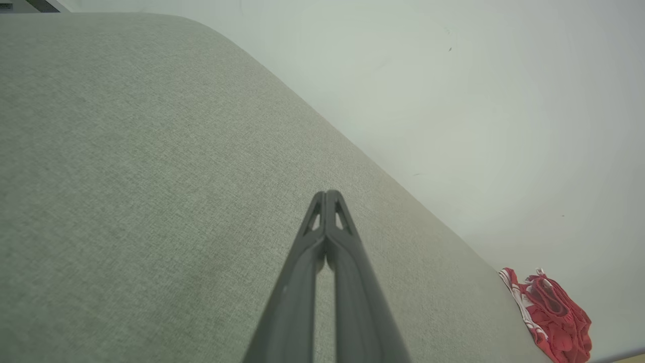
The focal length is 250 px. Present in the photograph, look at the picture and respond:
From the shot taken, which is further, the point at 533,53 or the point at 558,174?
the point at 558,174

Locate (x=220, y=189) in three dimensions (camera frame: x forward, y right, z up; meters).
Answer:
(0.199, -0.082, -0.012)

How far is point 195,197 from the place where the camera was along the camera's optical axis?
0.596ft

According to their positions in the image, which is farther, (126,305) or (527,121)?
(527,121)

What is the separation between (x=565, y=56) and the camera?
0.47m

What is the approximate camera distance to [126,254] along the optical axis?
13.6cm

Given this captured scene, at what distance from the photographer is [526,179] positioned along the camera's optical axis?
23.89 inches

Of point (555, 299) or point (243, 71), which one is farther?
point (555, 299)

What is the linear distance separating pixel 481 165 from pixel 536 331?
14.22 inches

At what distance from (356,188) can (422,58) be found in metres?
0.36

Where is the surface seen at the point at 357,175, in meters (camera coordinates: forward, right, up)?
(0.359, 0.051, -0.001)

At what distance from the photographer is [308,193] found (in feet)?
0.85

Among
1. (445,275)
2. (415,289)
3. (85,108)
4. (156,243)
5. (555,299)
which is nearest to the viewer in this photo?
(156,243)

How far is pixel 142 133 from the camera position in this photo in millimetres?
185

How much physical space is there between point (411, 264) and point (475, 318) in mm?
134

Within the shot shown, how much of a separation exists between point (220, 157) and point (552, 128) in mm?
693

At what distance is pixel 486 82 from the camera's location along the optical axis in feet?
1.68

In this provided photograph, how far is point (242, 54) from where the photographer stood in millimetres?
407

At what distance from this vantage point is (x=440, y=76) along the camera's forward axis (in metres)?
0.52

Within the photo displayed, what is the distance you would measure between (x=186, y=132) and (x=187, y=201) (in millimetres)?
70

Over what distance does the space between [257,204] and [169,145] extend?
0.277 feet

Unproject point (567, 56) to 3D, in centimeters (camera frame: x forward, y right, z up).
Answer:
(46.3, 49.1, 23.8)

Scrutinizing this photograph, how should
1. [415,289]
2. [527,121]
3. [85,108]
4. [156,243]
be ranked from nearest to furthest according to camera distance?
1. [156,243]
2. [85,108]
3. [415,289]
4. [527,121]
